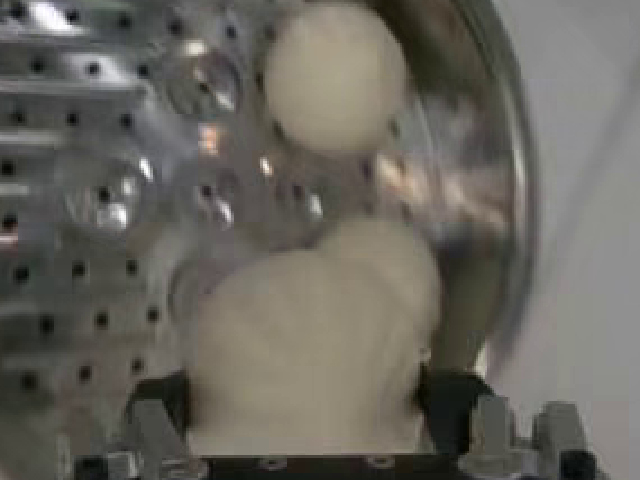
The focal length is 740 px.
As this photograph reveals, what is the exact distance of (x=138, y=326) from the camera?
1.127 ft

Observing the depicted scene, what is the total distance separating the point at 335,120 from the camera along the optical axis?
13.97 inches

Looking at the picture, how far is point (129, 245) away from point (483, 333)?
0.179m

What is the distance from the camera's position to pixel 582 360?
59.8cm

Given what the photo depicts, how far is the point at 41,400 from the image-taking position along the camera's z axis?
320mm

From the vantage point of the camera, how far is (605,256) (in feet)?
2.125

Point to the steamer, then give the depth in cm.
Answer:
(68, 128), 32.8 cm

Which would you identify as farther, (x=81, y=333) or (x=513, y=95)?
(x=513, y=95)

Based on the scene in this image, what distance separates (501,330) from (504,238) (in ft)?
0.158

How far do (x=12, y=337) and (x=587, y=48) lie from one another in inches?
23.77

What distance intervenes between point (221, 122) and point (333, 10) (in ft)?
0.254

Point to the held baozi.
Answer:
(304, 353)

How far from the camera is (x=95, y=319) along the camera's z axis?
33.5 cm

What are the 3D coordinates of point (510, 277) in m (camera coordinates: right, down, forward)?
(0.096, 0.019, 0.381)

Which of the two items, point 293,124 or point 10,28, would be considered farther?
point 293,124

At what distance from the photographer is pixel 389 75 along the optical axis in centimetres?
35.6

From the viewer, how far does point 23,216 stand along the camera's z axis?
31.7cm

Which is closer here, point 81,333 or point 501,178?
point 81,333

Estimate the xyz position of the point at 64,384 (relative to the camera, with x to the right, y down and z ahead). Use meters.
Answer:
(-0.114, 0.064, 0.325)
